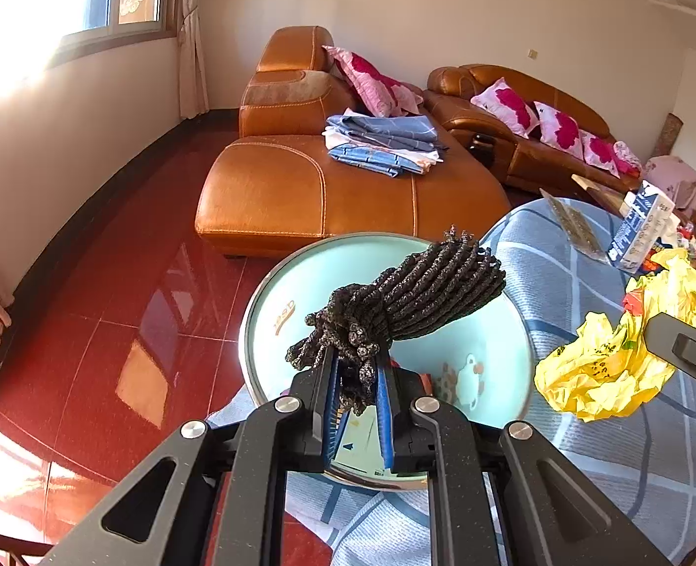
The z-distance from the camera to pixel x=453, y=425 is 68mm.
Pixel x=428, y=251 lies at a distance from pixel x=425, y=312 of about 31mm.
The camera sees pixel x=544, y=56 at a depth of 1737mm.
Looking at pixel x=428, y=251 and pixel x=142, y=405, the camera sits closer to pixel x=428, y=251.
Measured from the camera, pixel x=227, y=375 is 767mm away.
The camera sees pixel x=425, y=312 at a depth of 126mm.
